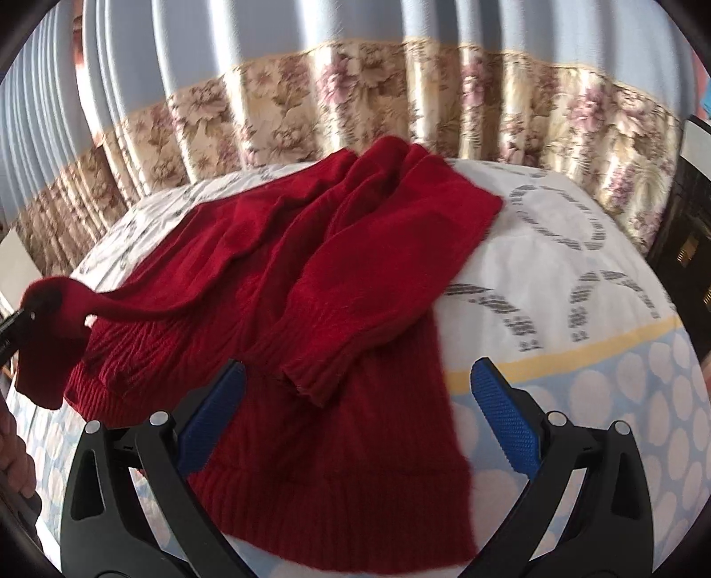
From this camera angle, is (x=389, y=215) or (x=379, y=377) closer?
(x=379, y=377)

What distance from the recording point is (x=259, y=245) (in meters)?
0.27

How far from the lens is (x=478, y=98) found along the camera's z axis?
455mm

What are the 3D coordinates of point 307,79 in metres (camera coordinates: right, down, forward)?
(-0.125, -0.523, 0.550)

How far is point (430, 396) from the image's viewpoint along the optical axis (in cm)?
14.6

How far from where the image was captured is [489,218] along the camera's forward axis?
0.27 metres

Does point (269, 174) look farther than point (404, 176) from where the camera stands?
Yes

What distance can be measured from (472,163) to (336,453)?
486 mm

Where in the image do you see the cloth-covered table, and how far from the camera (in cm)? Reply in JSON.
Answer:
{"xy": [578, 267], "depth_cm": 22.8}

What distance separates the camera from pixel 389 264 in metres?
0.22

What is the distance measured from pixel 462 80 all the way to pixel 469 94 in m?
0.04

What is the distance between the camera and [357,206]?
0.930ft

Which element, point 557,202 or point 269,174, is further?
point 269,174

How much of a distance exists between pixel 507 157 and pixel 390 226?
502 mm

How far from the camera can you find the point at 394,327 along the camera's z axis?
171 mm

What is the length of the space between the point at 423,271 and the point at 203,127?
2.597 ft

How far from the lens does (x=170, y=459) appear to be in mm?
47

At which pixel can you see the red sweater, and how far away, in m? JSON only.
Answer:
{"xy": [338, 276], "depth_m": 0.205}

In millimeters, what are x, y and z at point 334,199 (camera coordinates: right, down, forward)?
(-25, -96, 300)
